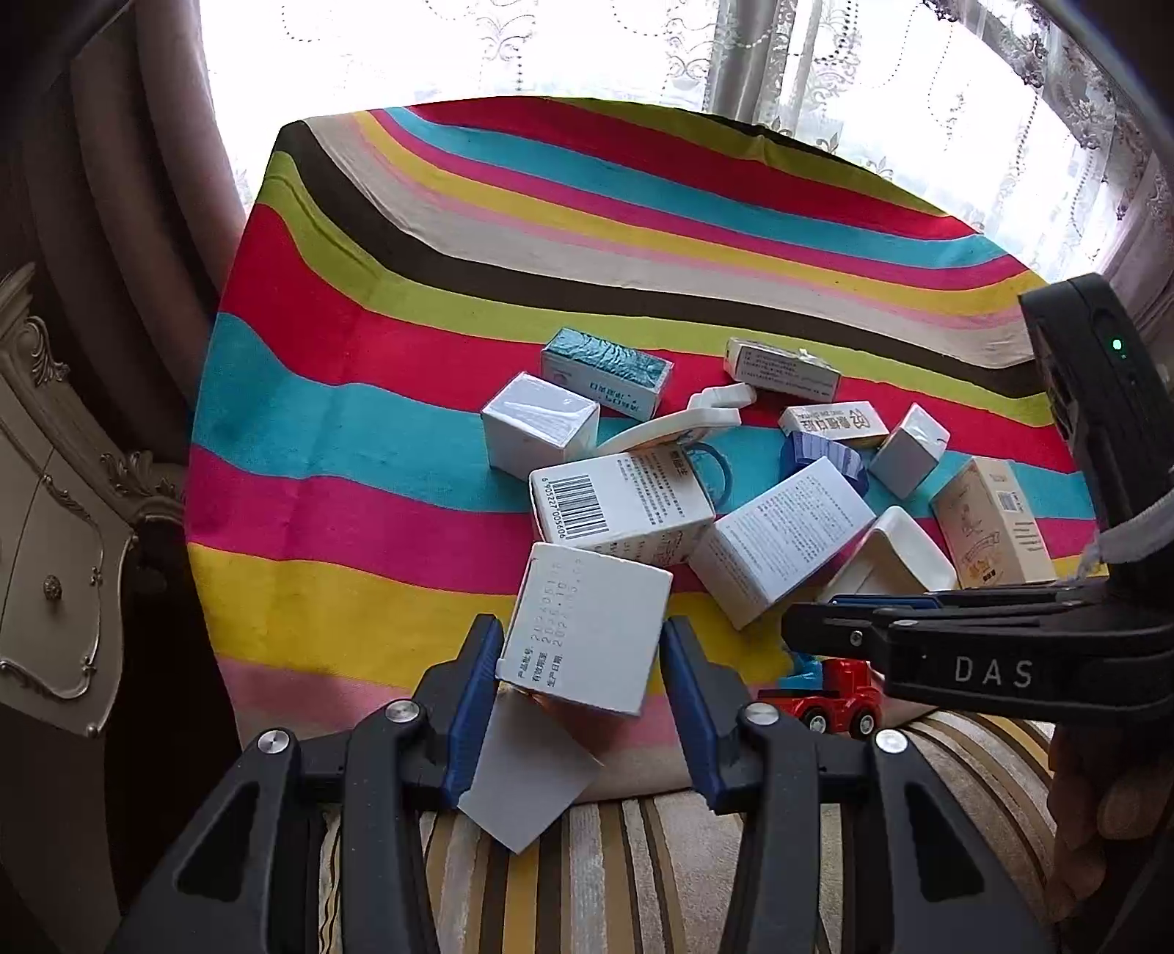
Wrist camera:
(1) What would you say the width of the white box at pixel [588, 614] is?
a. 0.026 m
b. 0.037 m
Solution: b
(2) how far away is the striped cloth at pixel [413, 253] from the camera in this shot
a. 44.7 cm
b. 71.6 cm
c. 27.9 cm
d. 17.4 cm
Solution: c
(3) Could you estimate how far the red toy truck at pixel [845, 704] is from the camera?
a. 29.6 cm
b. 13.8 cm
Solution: b
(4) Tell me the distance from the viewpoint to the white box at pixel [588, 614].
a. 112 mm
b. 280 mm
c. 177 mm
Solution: a
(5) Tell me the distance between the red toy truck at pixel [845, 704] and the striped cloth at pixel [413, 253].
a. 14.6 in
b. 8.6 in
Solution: a
